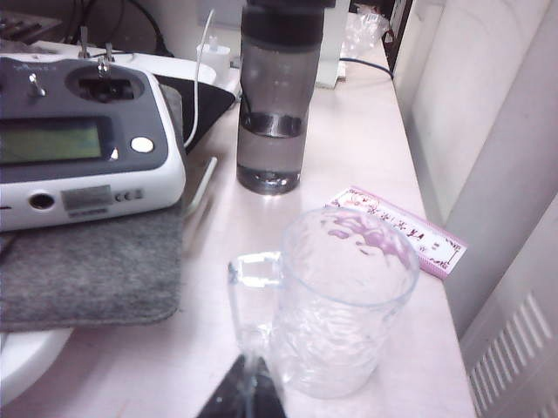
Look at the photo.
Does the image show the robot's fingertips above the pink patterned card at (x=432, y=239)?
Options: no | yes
no
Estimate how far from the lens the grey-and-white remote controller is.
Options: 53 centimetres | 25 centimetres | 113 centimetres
25 centimetres
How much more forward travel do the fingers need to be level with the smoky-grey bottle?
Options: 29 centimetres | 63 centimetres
29 centimetres
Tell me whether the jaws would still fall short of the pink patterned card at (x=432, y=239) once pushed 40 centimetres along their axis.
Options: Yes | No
No
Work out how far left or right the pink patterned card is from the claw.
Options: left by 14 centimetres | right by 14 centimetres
right by 14 centimetres
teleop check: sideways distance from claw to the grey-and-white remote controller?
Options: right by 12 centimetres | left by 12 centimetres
left by 12 centimetres
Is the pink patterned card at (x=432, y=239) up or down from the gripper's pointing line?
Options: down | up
down
